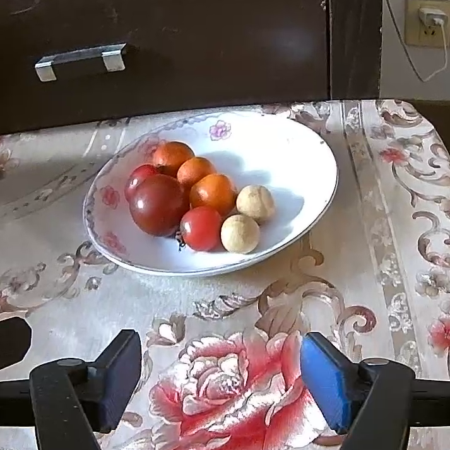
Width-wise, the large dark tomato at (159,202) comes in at 3.7cm.
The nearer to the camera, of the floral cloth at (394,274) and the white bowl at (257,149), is the floral cloth.
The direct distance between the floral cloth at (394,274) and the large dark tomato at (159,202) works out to 16.1cm.
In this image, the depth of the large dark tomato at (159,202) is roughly 31.1cm.
